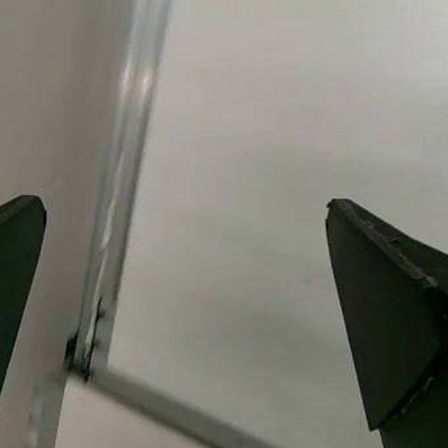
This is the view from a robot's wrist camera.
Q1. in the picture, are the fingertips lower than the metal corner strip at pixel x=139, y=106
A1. Yes.

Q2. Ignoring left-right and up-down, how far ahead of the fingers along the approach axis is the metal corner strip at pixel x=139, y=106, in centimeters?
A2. 22 cm.

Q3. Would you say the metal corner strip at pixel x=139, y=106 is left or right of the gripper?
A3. Left.

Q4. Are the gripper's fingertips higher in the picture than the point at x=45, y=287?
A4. Yes.

